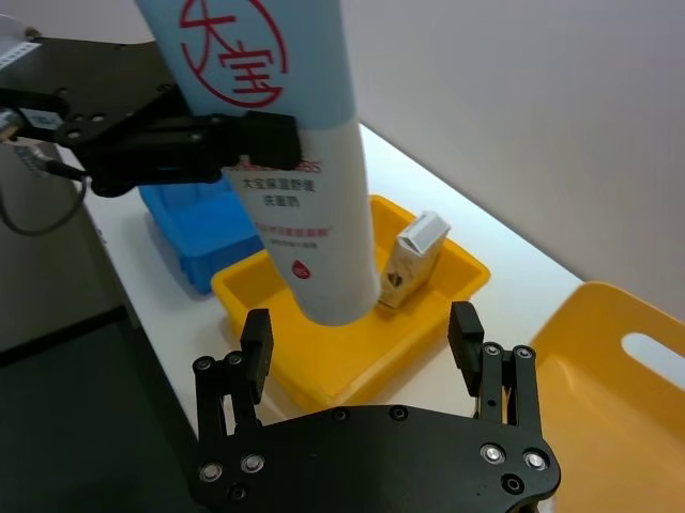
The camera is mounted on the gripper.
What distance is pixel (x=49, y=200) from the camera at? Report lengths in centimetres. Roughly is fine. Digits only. 94
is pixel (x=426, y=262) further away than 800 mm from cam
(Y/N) N
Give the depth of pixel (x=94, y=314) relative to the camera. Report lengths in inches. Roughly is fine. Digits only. 49
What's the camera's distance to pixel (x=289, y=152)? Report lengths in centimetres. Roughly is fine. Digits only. 14
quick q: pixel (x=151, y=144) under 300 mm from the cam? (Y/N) Y
